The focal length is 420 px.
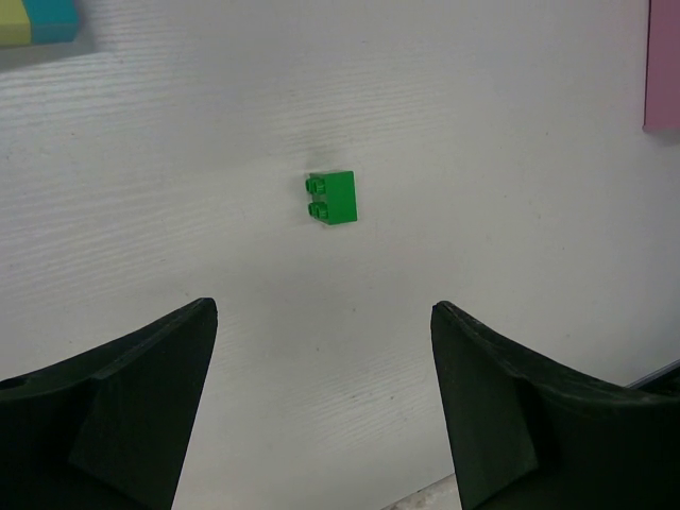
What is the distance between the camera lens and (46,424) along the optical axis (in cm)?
6.2

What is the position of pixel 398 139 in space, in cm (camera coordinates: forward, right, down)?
(29.2, 4.5, -8.6)

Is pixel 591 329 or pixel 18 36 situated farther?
pixel 591 329

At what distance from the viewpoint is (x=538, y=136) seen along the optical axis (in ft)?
1.09

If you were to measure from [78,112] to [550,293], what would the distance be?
38.7cm

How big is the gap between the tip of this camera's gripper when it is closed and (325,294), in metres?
0.15

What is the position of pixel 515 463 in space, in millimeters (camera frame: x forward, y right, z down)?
(79, 35, 39)

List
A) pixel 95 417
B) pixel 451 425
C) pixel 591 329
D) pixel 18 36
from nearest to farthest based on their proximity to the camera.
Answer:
1. pixel 95 417
2. pixel 451 425
3. pixel 18 36
4. pixel 591 329

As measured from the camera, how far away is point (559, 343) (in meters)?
0.40

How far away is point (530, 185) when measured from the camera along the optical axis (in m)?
0.34

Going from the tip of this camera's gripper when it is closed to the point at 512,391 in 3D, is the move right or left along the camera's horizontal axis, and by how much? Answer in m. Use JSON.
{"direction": "right", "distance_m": 0.040}

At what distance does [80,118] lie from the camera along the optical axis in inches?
8.81

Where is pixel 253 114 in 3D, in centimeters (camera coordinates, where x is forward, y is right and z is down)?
(25.5, -5.0, -9.0)

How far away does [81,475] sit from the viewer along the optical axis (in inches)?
2.84

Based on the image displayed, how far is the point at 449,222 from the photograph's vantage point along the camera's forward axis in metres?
0.32

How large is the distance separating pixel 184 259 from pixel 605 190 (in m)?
0.36

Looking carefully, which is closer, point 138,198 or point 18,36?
point 18,36

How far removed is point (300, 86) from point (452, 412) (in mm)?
216

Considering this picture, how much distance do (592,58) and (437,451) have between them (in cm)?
35.8

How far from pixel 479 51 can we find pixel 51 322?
1.098ft

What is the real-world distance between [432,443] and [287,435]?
0.452 ft

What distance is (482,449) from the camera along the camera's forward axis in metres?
0.10

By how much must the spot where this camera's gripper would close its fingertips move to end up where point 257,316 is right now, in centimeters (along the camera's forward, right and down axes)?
(13.5, -4.8, 2.0)

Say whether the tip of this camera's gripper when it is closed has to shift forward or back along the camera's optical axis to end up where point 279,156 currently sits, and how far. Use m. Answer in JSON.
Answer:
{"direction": "forward", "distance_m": 0.116}

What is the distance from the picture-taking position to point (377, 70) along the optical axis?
27.6 cm

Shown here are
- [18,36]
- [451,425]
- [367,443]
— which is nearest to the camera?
[451,425]

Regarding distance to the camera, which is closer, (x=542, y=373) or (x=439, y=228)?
(x=542, y=373)
